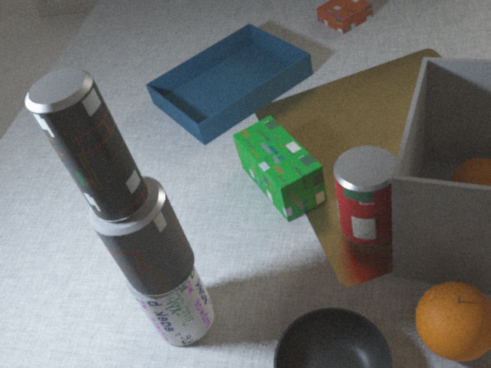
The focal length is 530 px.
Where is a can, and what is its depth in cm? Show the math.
Position in the image: (88, 142)
Edge pixels: (50, 72), (123, 218)
Size in the image = √((123 - 50)² + (218 - 72)²) = 163 px
Physical size ≈ 13.7 cm
Depth = focal length · physical size / size in the image = 530 · 13.7 / 163 = 44.5 cm
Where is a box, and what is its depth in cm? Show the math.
Position in the image: (344, 14)
Edge pixels: (317, 16), (371, 16)
Size in the image = 371 - 317 = 54 px
Physical size ≈ 10.2 cm
Depth = focal length · physical size / size in the image = 530 · 10.2 / 54 = 100.1 cm
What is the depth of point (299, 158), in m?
0.702
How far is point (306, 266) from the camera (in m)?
0.666
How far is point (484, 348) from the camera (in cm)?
50.9
